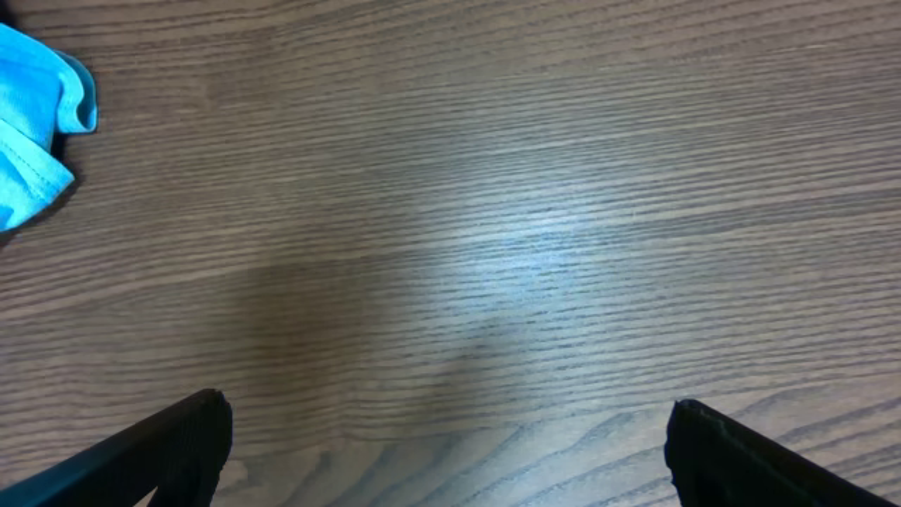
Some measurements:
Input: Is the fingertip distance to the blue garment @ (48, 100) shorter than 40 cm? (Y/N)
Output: Y
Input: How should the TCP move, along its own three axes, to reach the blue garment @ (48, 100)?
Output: 18.3 cm left; 4.4 cm up; 14.4 cm forward
